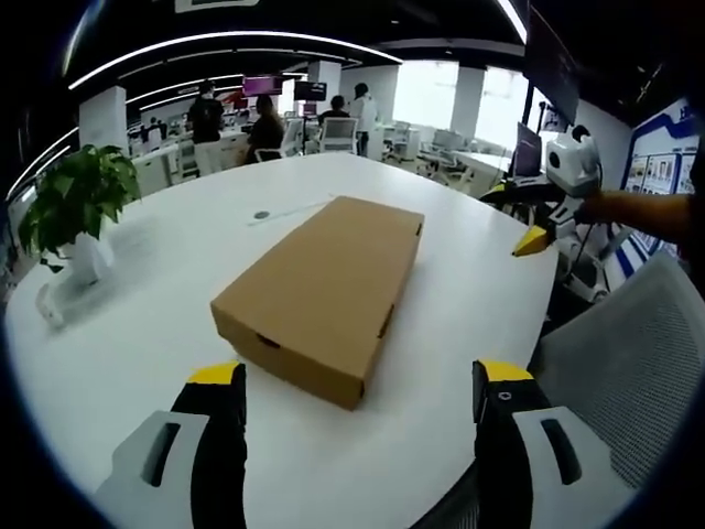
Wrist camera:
### Who is nearer to the camera, the small round disc near <261, 215> or the shoe box near <326, 287>?
the shoe box

### From where this photo was taken, how far away is point <496, 249>?
roughly 19 in

### In the actual world, the small round disc near <261, 215> is how far from point <362, 123>?
roughly 132 in

### what is distance of point <447, 126> to the camera
roughly 164 in

### Of point <407, 413> and point <454, 94>, which is a longer way from the camera?
point <454, 94>

### Which is closest to the camera between point <277, 131> and point <362, 123>?
point <277, 131>

### Depth estimate for point <391, 300>, please.
roughly 8 in

